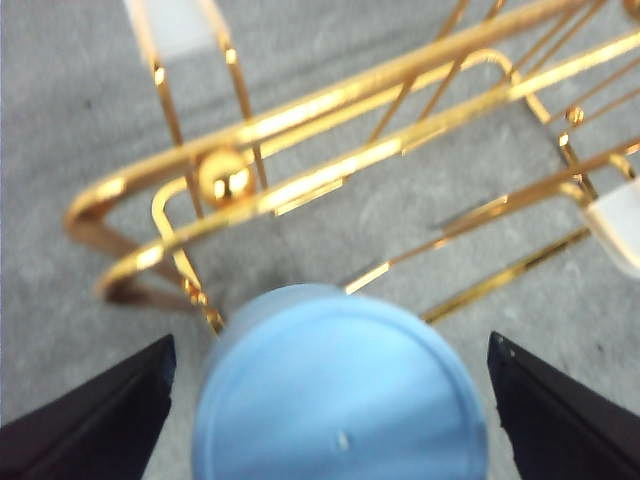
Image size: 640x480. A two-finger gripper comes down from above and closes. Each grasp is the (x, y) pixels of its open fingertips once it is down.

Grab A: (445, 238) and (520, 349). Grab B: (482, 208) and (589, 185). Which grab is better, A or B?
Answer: B

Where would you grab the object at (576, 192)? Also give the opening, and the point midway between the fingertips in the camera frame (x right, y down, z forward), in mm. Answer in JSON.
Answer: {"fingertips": [[517, 174], [549, 239]], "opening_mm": 34, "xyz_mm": [93, -15, 211]}

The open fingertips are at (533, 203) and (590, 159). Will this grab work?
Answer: Yes

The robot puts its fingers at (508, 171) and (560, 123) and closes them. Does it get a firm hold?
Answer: No

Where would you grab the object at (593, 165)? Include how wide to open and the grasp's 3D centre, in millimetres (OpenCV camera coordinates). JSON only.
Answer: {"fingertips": [[554, 159], [572, 203]], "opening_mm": 28, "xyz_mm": [135, -34, 267]}

